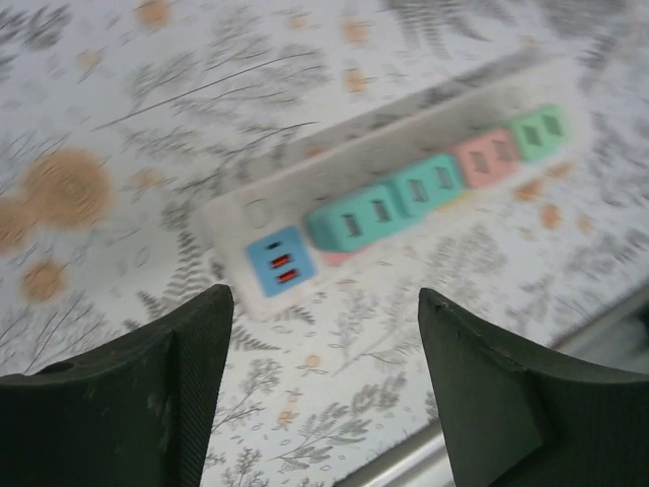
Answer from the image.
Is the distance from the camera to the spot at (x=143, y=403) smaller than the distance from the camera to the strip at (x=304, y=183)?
yes
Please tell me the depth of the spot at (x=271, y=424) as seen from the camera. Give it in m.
0.268 m
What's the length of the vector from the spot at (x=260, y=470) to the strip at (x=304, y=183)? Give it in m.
0.194 m
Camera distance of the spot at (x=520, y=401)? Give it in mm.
70 mm
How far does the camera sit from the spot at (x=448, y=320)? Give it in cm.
11.1 cm
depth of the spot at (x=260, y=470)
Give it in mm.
266 mm
